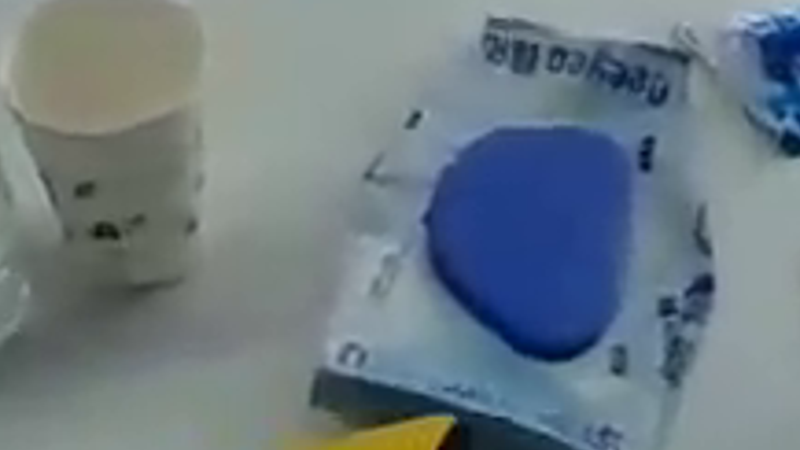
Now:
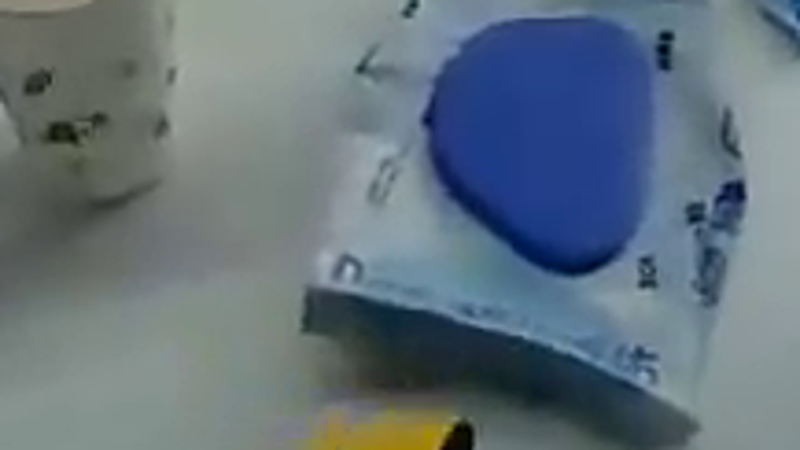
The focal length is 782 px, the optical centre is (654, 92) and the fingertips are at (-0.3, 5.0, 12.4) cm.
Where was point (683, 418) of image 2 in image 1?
out of view
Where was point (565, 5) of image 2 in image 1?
[555, 114]
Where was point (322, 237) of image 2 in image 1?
[330, 327]
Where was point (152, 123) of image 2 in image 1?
[184, 222]
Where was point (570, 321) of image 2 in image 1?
[545, 402]
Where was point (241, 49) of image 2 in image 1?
[263, 151]
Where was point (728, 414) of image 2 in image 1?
out of view
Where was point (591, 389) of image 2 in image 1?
out of view
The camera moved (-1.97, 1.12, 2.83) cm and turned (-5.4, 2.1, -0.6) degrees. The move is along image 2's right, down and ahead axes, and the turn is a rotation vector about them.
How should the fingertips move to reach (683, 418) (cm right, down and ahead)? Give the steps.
Same point in image 1: out of view, so can't triangulate
Depth ≈ 19.1 cm
Right of the camera ≈ 0.8 cm
Down from the camera ≈ 8.5 cm
From the fingertips = (right, down, depth) − fingertips = (0.8, 8.5, 19.1) − (-0.3, 5.0, 12.4) = (1.1, 3.5, 6.7) cm
Between the fingers? no
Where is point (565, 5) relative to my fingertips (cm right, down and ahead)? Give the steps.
Same point in image 1: (555, 114)
Lens distortion: small
Without the rotation = (555, 114) rotated by (5.4, -2.1, 0.6) degrees = (526, 39)
Shift in x = 526 − 565 = -39 px
Pixels from centre = 526 − 654 = -128 px
Depth = (focal length × move right − pixels from centre × move ahead) ÷ shift = (782 × (-1.97) − (-128) × 2.83) ÷ (-39) = (-1540.54 − (-362.24)) ÷ (-39) = -1178.3 ÷ (-39) = 30.2 cm
Right of the camera = (x − centre x) × depth ÷ focal length = (565 − 654) × 30.2 ÷ 782 = -3.4 cm
Down from the camera = (y − centre y) × depth ÷ focal length = (5 − 92) × 30.2 ÷ 782 = -3.4 cm
From the fingertips = (right, down, depth) − fingertips = (-3.4, -3.4, 30.2) − (-0.3, 5.0, 12.4) = (-3.1, -8.4, 17.8) cm
Between the fingers? no
